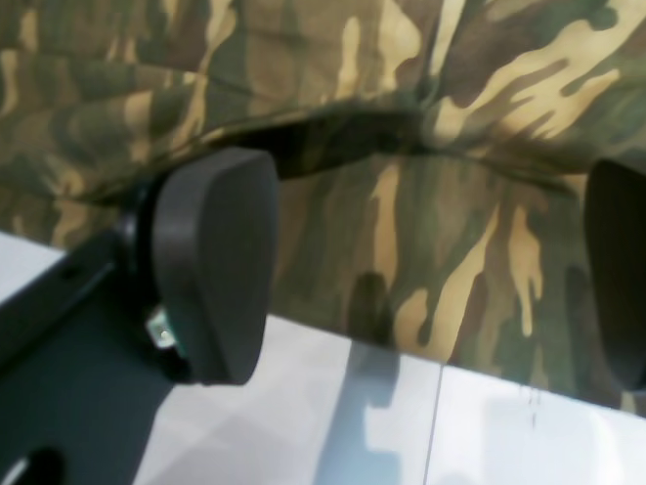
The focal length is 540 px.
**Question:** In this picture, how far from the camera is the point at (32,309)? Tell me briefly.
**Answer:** About 7.1 centimeters from the camera.

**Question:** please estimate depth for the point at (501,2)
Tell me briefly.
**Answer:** Close to 18.3 centimeters.

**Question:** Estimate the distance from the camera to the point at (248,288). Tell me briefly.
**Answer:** Approximately 9.4 centimeters.

